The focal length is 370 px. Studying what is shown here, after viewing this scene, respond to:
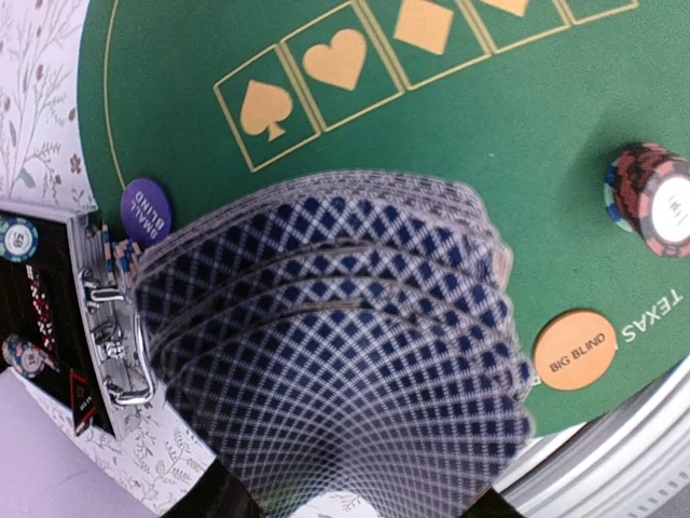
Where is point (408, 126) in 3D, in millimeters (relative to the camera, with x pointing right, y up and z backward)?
(30, 59, -162)

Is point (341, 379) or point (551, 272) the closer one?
point (341, 379)

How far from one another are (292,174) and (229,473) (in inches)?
5.76

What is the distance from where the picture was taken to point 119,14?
181 millimetres

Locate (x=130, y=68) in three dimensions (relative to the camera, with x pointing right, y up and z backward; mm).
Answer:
(-137, 120, -190)

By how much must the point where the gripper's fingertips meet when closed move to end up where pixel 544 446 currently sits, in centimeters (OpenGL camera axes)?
(14.0, -8.1, -11.2)

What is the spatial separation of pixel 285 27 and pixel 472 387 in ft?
0.599

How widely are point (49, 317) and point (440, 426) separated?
1.195 ft

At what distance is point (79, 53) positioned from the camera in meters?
0.198

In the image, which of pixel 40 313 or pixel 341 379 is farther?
pixel 40 313

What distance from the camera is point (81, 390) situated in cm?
27.4

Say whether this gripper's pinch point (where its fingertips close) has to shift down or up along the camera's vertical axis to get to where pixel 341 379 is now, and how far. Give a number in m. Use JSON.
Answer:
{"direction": "up", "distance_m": 0.033}

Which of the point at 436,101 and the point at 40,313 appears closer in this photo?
the point at 436,101

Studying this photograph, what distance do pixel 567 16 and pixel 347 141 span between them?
0.417ft

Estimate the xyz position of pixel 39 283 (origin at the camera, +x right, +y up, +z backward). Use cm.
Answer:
(-27.4, -2.6, -25.4)

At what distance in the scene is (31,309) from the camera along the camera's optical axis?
0.283 m

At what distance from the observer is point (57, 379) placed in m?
0.292

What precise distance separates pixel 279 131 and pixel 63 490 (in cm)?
56.8

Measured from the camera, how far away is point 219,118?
0.604 feet

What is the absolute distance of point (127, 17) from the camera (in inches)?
7.10

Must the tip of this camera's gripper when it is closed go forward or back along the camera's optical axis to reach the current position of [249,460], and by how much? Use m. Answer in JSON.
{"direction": "back", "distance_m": 0.033}

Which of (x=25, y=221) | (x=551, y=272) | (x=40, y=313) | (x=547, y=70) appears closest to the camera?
(x=547, y=70)

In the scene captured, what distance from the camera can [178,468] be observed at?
0.978 ft

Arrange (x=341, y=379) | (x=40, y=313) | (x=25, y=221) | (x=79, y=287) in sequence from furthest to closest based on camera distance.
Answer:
(x=40, y=313), (x=25, y=221), (x=79, y=287), (x=341, y=379)

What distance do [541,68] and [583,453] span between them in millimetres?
238

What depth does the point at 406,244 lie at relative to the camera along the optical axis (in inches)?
1.91

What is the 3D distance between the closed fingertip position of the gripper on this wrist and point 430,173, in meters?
0.122
